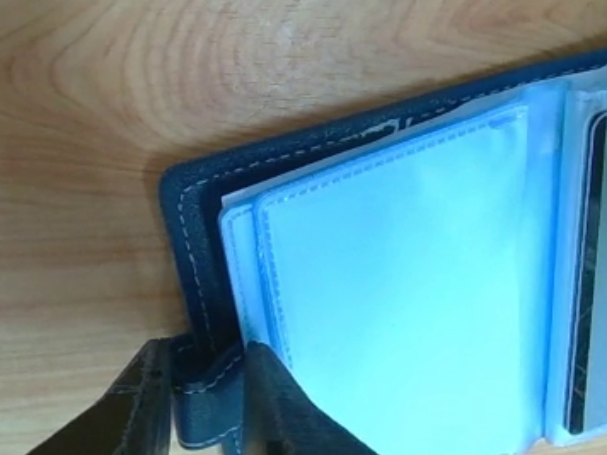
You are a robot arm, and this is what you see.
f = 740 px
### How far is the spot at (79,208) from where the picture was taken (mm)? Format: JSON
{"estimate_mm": 133}

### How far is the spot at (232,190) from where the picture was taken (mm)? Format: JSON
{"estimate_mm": 137}

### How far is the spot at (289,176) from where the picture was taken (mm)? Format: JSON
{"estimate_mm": 137}

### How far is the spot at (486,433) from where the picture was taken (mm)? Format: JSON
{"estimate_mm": 184}

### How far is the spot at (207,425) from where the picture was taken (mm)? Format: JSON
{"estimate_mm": 153}

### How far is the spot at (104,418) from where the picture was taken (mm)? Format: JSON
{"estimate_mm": 96}

